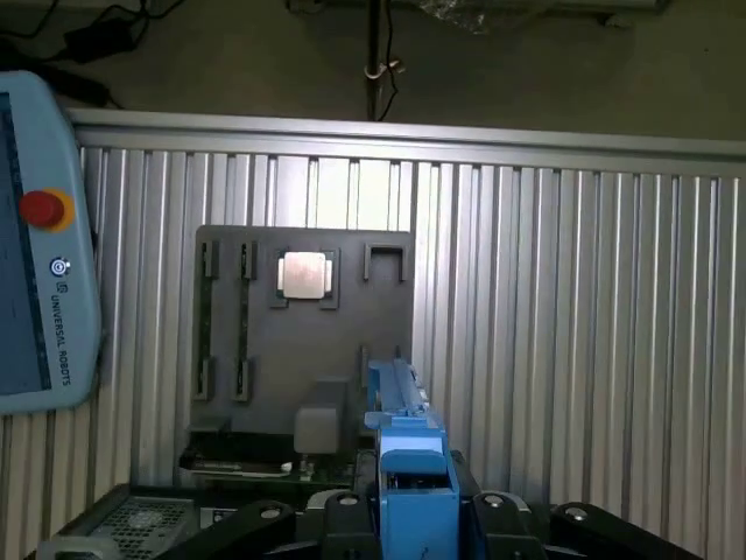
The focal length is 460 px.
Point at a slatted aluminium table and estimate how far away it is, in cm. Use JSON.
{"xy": [583, 327], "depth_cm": 44.4}
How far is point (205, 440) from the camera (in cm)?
38.0
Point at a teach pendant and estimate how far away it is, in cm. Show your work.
Position in the image: (41, 244)
Edge pixels: (50, 90), (50, 408)
Apparent size = 408 - 90 = 318 px
Physical size ≈ 27.8 cm
Depth = focal length × physical size / apparent size = 460 × 27.8 / 318 = 40.2 cm
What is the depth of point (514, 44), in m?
1.292
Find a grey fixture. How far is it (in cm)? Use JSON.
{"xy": [349, 362], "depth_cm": 42.8}
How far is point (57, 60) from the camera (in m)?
1.250
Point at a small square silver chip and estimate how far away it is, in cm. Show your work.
Position in the image: (302, 277)
Edge pixels: (279, 275), (330, 275)
Apparent size = 330 - 279 = 51 px
Physical size ≈ 4.6 cm
Depth = focal length × physical size / apparent size = 460 × 4.6 / 51 = 41.5 cm
